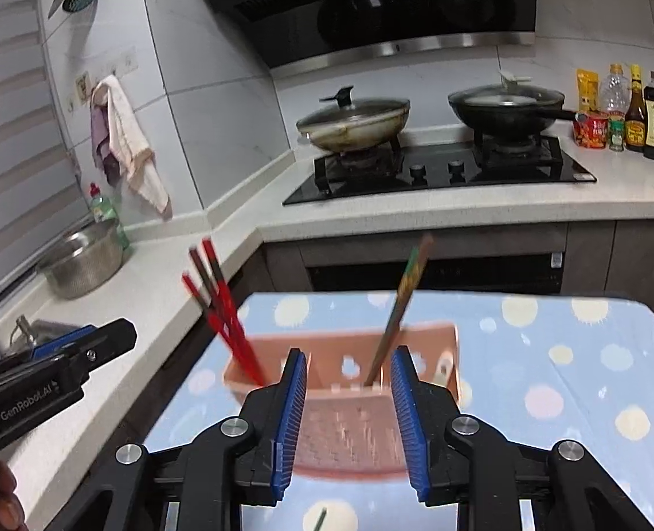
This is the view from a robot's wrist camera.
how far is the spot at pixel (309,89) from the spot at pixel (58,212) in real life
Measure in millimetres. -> 931 millimeters
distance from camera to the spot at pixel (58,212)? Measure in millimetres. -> 838 millimeters
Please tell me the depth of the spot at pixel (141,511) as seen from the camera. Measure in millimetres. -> 52 millimeters
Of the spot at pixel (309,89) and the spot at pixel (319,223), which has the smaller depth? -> The spot at pixel (319,223)
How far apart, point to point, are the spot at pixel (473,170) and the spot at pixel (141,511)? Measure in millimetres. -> 880 millimeters
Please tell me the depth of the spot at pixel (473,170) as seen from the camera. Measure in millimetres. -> 789 millimeters
